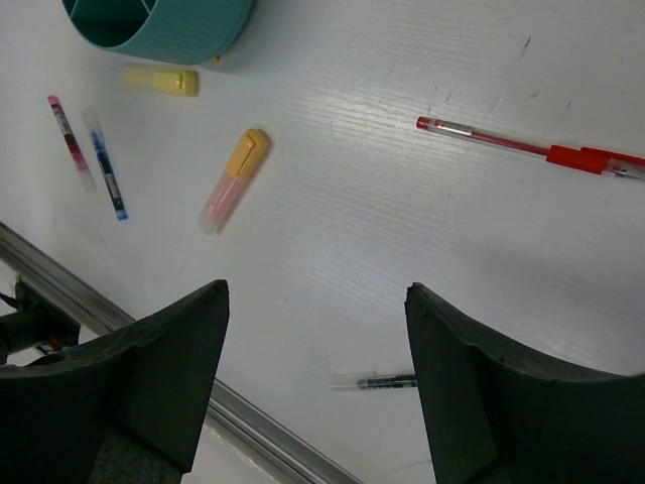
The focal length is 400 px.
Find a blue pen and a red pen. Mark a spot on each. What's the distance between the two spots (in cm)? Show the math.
Blue pen: at (91, 118), depth ~ 48.5 cm
Red pen: at (79, 160), depth ~ 51.0 cm
Gap across the image ~ 5.7 cm
Depth gap = 51.0 - 48.5 = 2.5 cm
Straight-line distance = sqrt(gap across the image**2 + depth gap**2) = sqrt(5.7**2 + 2.5**2) = 6.2 cm
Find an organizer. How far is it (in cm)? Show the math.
Location: (188, 32)
Edges: (80, 32), (239, 32)
Span in the image = 239 - 80 = 159 px
Actual span ~ 12.2 cm
Depth = focal length * actual span / span in the image = 400 * 12.2 / 159 = 30.7 cm
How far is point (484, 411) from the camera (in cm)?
7.2
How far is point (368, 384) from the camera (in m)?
0.331
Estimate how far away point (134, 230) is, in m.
0.479
